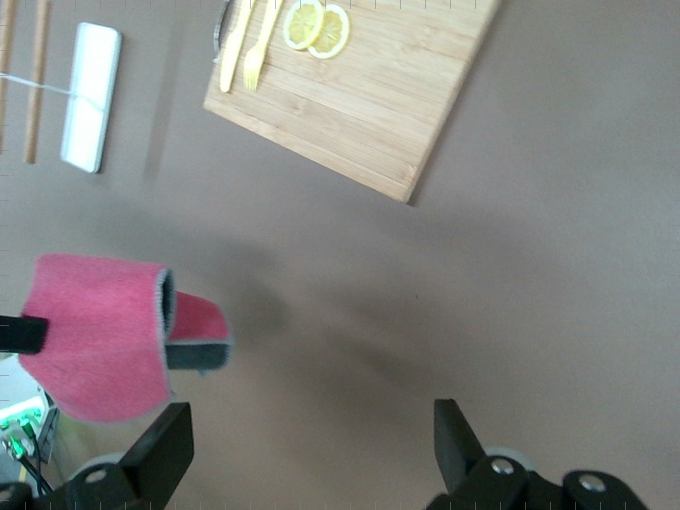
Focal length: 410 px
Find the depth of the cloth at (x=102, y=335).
The cloth at (x=102, y=335) sits 0.334 m from the camera.
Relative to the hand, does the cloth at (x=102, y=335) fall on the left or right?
Compared with the jaws, the cloth at (x=102, y=335) is off to the left.
